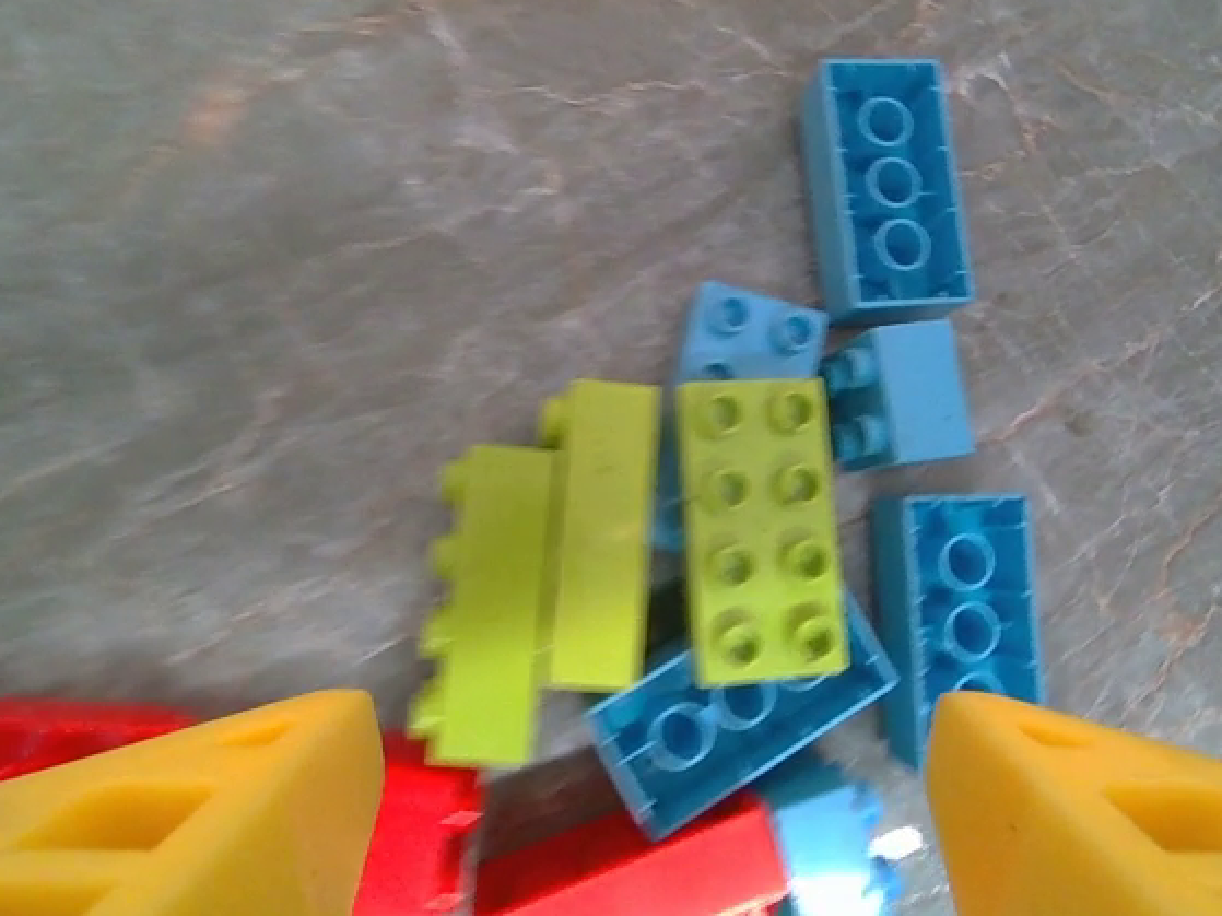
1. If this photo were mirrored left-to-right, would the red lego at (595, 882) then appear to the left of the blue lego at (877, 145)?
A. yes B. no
B
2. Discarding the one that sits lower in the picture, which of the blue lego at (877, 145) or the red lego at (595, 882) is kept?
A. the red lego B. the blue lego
B
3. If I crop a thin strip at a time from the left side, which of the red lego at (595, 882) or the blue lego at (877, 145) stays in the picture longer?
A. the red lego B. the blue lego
B
